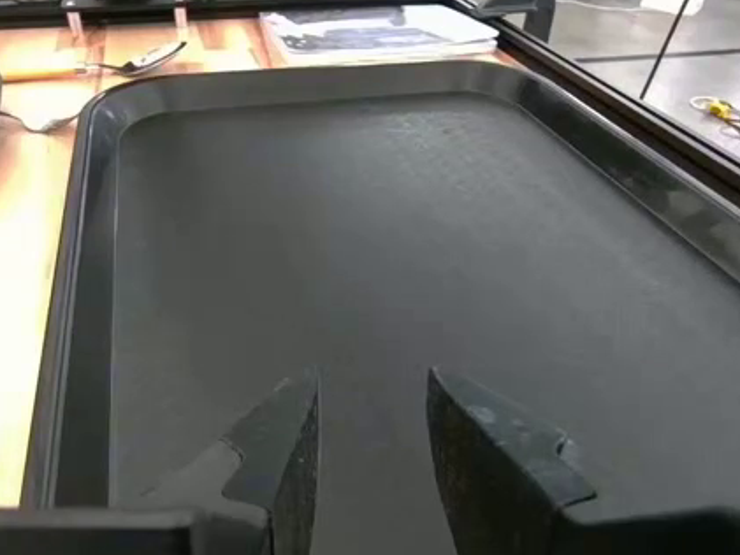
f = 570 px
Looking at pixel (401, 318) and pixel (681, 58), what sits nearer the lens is pixel (401, 318).
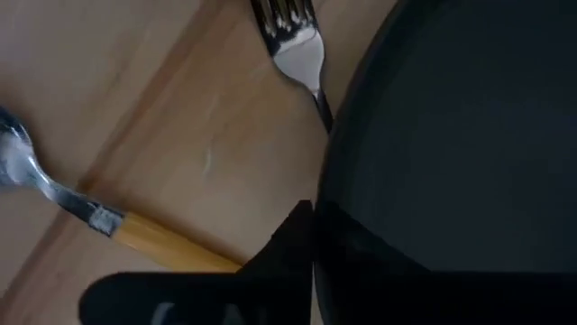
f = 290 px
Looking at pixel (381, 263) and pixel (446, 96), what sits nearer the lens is pixel (381, 263).
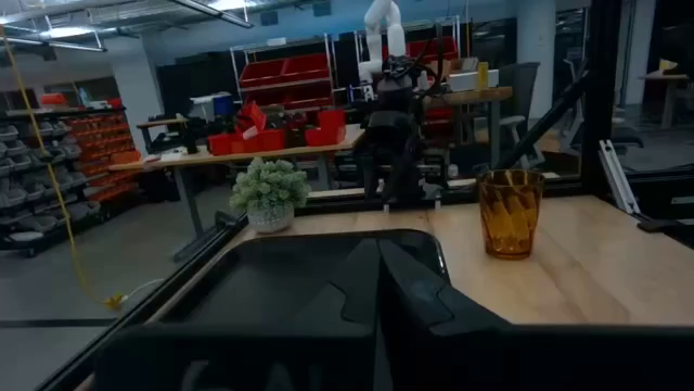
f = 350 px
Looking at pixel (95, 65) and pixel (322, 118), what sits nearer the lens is pixel (322, 118).
